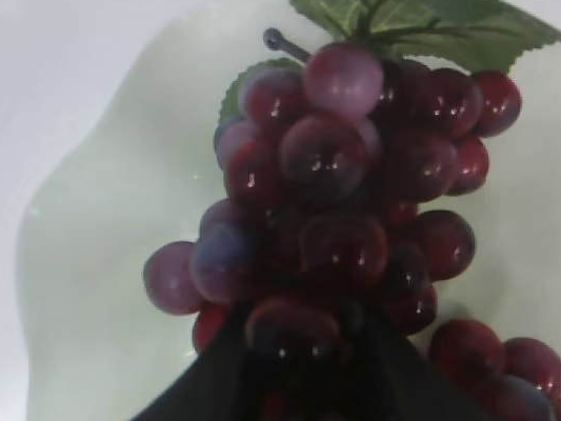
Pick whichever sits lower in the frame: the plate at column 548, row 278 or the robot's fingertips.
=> the robot's fingertips
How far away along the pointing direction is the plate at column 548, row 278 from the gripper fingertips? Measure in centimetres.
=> about 8.3 centimetres
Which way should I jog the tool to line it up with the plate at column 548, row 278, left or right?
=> right
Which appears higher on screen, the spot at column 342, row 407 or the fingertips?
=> the fingertips
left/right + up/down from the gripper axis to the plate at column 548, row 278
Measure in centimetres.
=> 9.7 centimetres right, then 2.9 centimetres down
